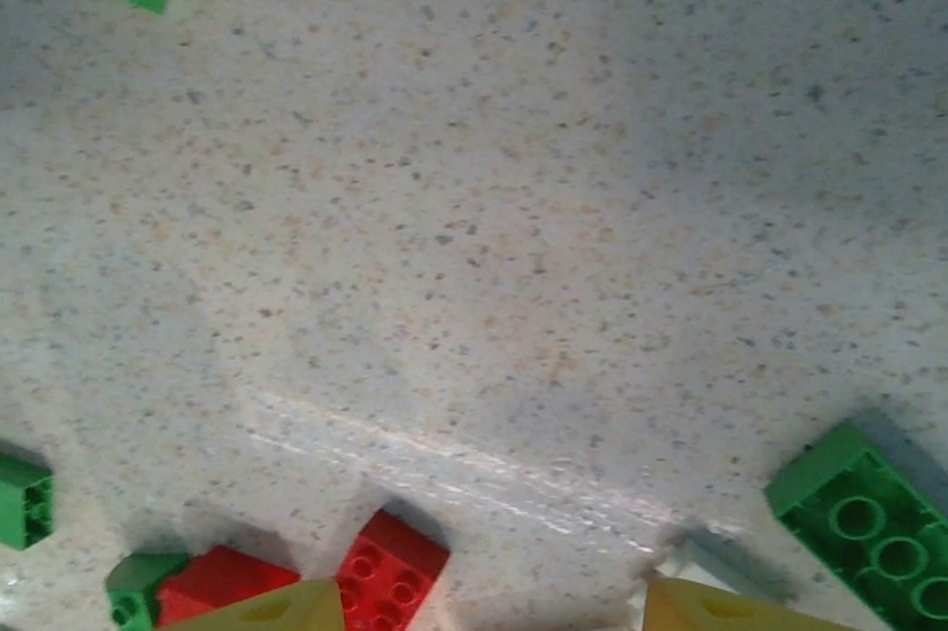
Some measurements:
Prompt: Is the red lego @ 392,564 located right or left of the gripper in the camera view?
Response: left

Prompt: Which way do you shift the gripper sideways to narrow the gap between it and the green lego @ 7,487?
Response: left

